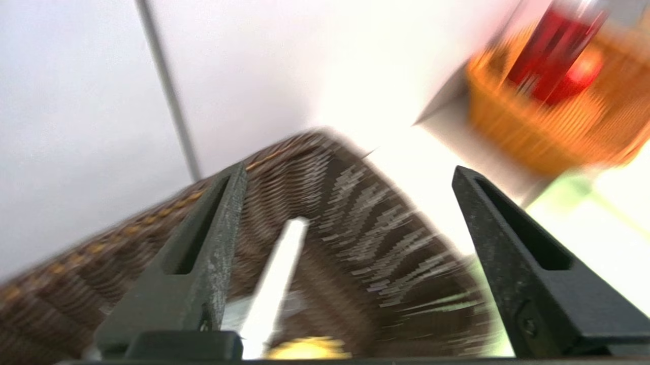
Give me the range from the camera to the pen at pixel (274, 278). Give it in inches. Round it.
Somewhere near 11 inches.
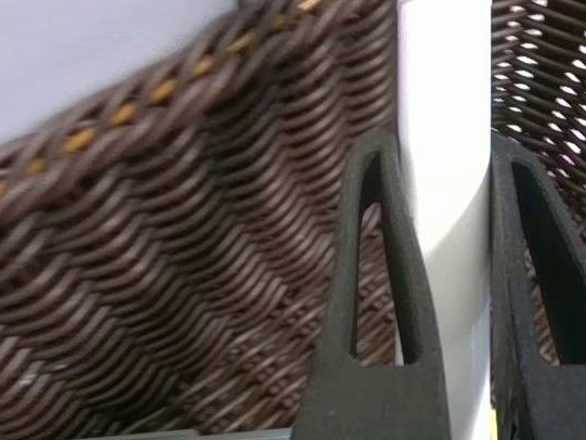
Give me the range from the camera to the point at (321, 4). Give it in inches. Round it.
Somewhere near 7 inches.
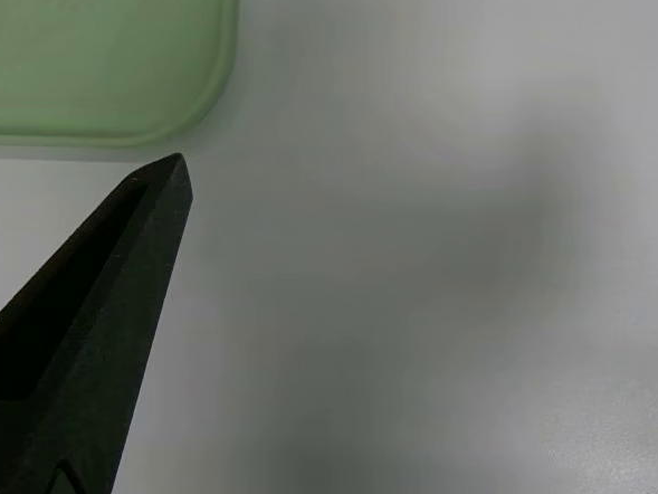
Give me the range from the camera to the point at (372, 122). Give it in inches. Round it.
Somewhere near 9 inches.
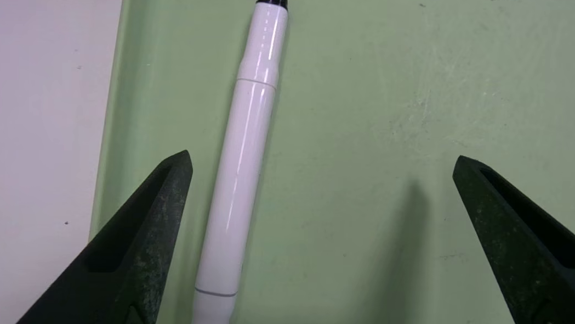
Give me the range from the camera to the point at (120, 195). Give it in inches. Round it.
Somewhere near 6 inches.
